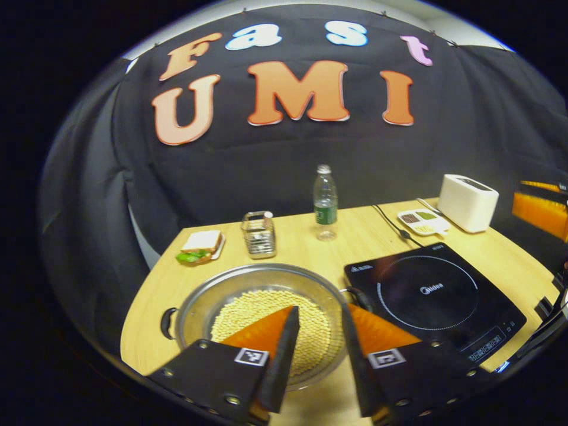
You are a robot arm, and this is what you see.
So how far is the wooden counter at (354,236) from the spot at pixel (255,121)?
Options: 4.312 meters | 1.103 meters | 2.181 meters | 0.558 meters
0.558 meters
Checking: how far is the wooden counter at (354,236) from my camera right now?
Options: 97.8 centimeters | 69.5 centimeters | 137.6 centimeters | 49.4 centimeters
49.4 centimeters
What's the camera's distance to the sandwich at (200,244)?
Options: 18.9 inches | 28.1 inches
18.9 inches
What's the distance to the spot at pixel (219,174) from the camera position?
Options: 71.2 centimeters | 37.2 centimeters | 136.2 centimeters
71.2 centimeters
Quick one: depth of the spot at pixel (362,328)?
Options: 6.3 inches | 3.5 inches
3.5 inches
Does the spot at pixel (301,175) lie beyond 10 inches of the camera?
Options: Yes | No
Yes
